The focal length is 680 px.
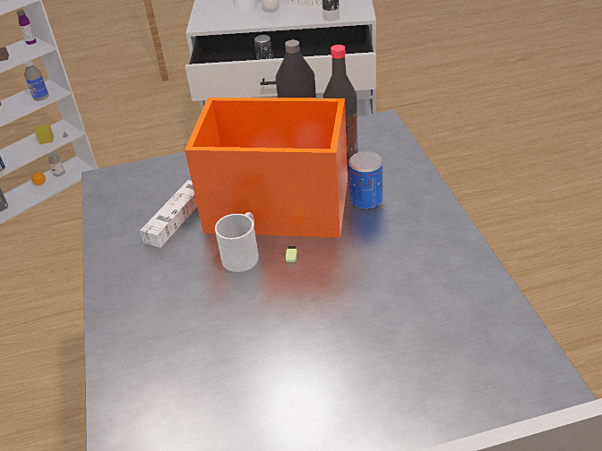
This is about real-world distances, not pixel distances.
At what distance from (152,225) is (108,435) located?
48.5 centimetres

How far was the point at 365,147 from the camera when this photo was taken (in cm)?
169.1

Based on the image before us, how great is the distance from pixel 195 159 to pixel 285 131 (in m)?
0.245

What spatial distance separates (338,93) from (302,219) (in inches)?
11.65

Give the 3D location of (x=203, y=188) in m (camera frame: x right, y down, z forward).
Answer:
(-0.200, -0.077, 1.406)

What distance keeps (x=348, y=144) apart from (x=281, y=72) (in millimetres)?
226

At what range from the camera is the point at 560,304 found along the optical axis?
93.67 inches

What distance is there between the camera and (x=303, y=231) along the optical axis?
144.9 centimetres

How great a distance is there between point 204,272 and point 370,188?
1.298ft

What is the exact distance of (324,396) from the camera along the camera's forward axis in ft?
3.773

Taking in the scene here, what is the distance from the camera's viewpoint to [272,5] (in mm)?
2500

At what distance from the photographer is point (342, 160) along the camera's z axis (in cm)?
144.8

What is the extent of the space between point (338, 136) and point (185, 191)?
0.403 metres

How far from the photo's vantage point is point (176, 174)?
1660 millimetres

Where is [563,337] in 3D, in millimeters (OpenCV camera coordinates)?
(883, 377, 2270)

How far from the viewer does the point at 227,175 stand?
137.6cm

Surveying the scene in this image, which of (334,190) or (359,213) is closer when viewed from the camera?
(334,190)

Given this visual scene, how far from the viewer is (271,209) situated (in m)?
1.420

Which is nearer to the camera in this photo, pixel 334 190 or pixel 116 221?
pixel 334 190

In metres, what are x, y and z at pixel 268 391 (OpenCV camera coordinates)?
(-0.056, 0.284, 1.167)
